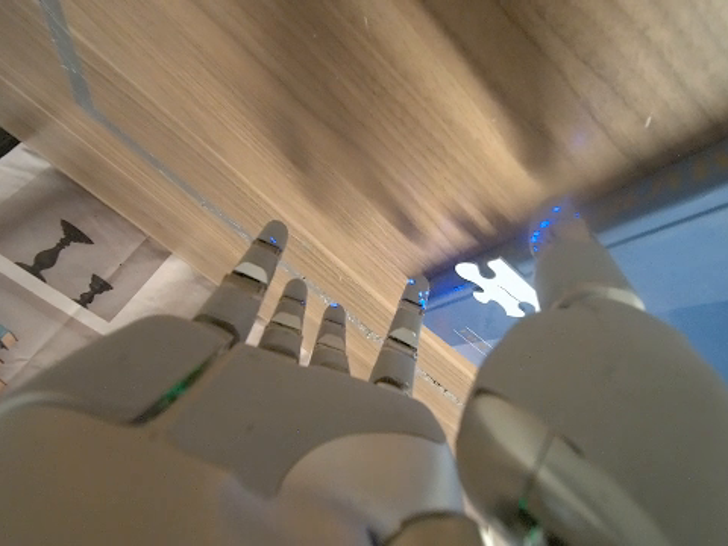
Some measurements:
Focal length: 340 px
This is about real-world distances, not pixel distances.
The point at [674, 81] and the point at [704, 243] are 4.9 centimetres apart.
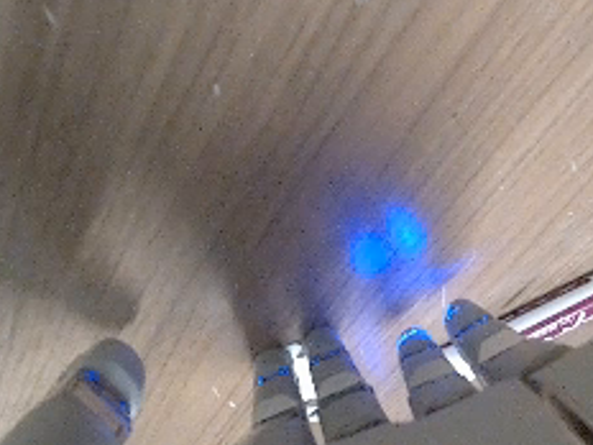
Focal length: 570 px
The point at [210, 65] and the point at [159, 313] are 8.0 centimetres apart.
